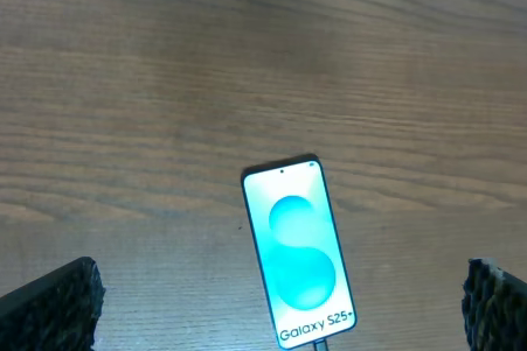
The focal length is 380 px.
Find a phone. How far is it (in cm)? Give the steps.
Location: (285, 192)
Opposite edges: (259, 260), (337, 242)
Size in the image = √((337 − 259)² + (260 − 242)²) = 80 px
Physical size ≈ 7.2 cm
Distance = focal length × physical size ÷ size in the image = 380 × 7.2 ÷ 80 = 34.2 cm
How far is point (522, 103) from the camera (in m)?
0.424
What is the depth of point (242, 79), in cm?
35.1
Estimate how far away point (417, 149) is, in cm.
38.5
